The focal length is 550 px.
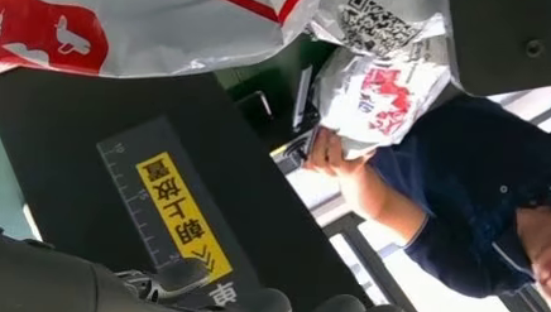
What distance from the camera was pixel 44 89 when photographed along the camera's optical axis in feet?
1.36

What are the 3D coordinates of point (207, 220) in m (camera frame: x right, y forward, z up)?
(-0.046, 0.373, -0.044)

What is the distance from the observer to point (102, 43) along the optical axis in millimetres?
230

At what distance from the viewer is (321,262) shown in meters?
0.37

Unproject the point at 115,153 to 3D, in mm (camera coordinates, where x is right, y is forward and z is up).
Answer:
(-116, 393, 2)

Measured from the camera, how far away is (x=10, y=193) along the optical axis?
54.6 centimetres

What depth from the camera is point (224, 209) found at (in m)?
0.38

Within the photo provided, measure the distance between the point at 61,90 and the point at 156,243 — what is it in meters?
0.15

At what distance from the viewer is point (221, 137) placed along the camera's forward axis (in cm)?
41.3

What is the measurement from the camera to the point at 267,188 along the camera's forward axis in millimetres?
393

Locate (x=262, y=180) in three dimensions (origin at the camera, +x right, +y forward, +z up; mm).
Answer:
(-10, 396, -18)

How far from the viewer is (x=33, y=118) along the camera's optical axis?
1.317ft

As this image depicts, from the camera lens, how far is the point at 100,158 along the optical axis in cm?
38.8
